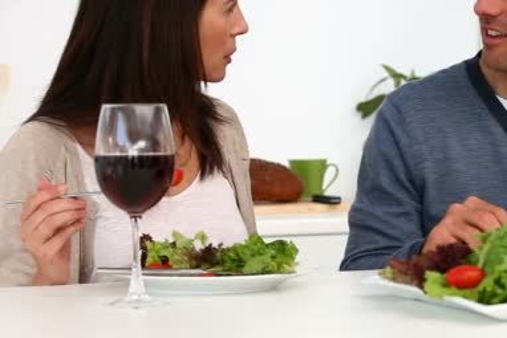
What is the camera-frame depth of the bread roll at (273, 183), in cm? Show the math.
Edges: (250, 182), (302, 182)
Physical span across the line of sight ≈ 11.5 cm
Span in the image = 302 − 250 = 52 px
Focal length ≈ 1790 px
Distance = focal length × physical span / span in the image = 1790 × 11.5 / 52 = 395.9 cm
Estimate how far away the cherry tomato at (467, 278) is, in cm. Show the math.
Edges: (445, 276), (484, 276)
Physical span across the line of sight ≈ 4.0 cm
Span in the image = 484 − 445 = 39 px
Distance = focal length × physical span / span in the image = 1790 × 4.0 / 39 = 183.6 cm
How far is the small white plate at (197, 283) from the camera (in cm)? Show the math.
Edges: (94, 278), (286, 282)
Physical span across the line of sight ≈ 21.6 cm
Span in the image = √((286 − 94)² + (282 − 278)²) = 192 px
Distance = focal length × physical span / span in the image = 1790 × 21.6 / 192 = 201.4 cm
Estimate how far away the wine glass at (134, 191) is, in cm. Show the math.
Edges: (134, 103), (134, 307)
Physical span across the line of sight ≈ 21.7 cm
Span in the image = 307 − 103 = 204 px
Distance = focal length × physical span / span in the image = 1790 × 21.7 / 204 = 190.4 cm
